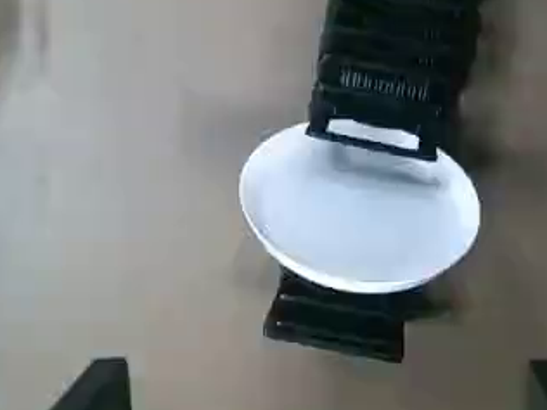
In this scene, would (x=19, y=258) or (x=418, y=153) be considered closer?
(x=418, y=153)

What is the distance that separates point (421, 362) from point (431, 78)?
0.898ft

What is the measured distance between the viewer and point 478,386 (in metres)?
0.632

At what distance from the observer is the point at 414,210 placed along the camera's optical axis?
521 millimetres

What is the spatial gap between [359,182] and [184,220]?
0.182m

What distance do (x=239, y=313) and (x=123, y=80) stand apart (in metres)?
0.240

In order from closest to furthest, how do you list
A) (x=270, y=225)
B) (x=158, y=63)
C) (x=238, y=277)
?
1. (x=270, y=225)
2. (x=158, y=63)
3. (x=238, y=277)

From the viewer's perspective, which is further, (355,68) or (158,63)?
(158,63)

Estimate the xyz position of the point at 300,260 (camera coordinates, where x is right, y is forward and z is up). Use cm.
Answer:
(1.9, 46.2, -3.7)

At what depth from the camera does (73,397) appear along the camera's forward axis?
5.11 inches

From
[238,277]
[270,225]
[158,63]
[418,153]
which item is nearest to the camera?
[270,225]

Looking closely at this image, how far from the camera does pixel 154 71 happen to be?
606 mm

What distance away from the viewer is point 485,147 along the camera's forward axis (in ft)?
1.874

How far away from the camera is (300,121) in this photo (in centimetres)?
59.4

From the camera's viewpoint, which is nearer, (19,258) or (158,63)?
(158,63)

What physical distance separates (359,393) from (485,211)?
214 millimetres

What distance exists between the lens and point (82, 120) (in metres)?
0.630

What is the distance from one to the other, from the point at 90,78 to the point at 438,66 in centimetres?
31.0

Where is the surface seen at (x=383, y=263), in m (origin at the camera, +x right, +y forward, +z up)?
(0.078, 0.471, -0.041)

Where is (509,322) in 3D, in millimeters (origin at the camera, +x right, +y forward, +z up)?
(218, 610, -109)

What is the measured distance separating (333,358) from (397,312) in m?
0.109

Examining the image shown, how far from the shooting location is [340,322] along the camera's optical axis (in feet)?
1.837

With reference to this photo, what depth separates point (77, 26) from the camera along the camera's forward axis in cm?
60.7
